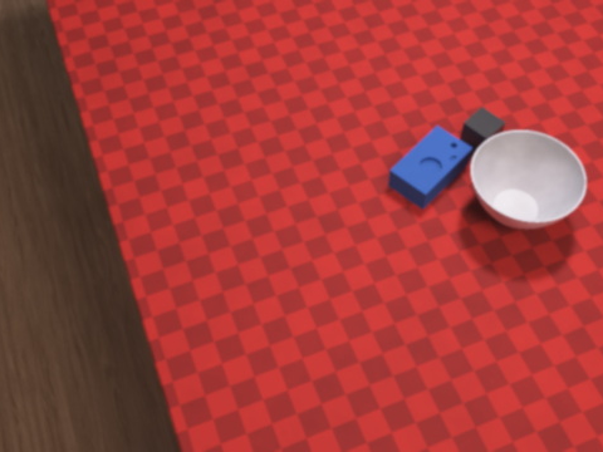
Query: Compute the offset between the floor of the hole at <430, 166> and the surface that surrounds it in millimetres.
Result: 5
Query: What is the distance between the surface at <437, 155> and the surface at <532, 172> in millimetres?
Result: 108
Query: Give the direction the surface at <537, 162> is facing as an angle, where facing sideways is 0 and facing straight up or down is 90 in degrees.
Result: 29
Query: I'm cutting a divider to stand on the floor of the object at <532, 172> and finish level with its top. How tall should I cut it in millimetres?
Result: 63
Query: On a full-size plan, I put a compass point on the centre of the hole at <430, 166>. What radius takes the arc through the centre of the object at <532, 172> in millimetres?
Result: 104
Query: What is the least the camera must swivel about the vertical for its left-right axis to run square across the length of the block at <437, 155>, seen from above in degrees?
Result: 45
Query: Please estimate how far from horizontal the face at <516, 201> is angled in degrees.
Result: 0
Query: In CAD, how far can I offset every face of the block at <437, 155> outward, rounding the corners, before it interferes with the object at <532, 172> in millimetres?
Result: 28
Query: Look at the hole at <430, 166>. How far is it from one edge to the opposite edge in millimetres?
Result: 26
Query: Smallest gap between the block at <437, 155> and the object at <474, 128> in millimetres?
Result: 18
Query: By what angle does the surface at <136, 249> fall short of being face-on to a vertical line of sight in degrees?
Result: 0
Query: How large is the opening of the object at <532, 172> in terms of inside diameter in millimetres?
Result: 118
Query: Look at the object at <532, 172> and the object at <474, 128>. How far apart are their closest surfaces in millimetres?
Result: 27
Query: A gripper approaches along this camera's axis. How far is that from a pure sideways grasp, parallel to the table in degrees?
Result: 57
